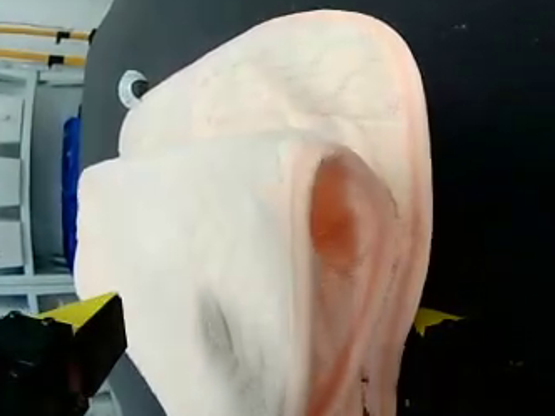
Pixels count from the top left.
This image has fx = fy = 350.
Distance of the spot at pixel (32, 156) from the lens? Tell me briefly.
I'd estimate 68.9 inches.
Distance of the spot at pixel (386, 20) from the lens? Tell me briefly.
I'd estimate 3.9 inches.
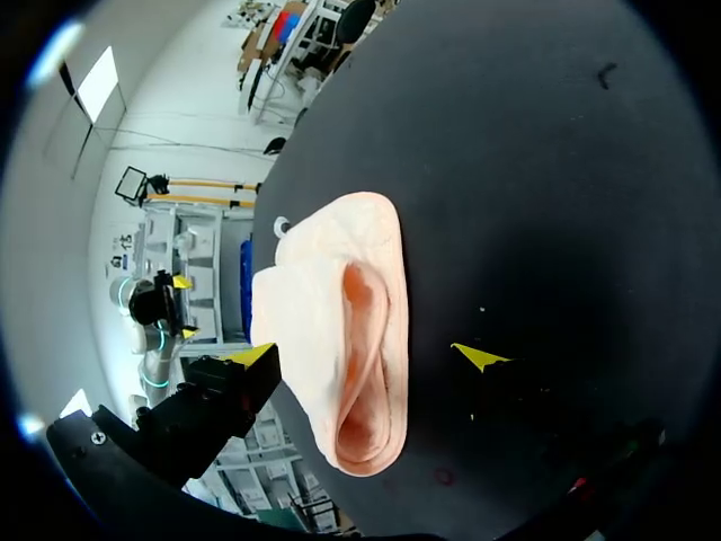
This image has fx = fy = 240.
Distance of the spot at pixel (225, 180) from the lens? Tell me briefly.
I'd estimate 77.3 inches.
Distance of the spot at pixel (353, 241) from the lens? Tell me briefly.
I'd estimate 7.5 inches.
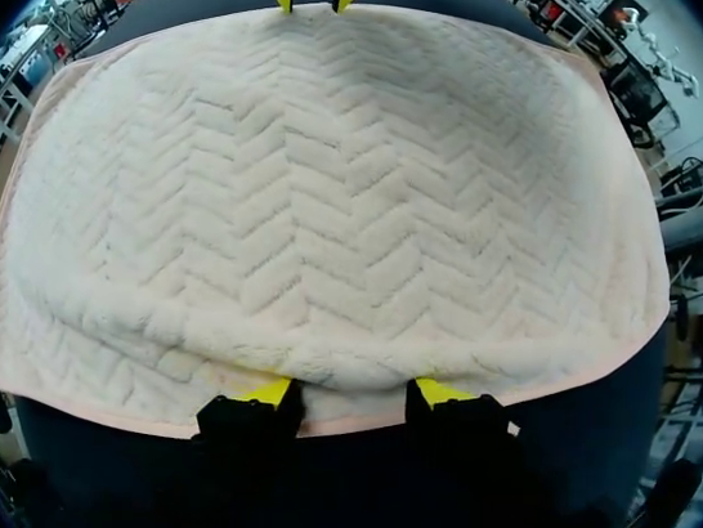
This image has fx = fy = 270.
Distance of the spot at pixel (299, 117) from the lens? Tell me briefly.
I'd estimate 4.9 inches.
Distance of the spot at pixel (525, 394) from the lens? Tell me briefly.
I'd estimate 4.4 inches.
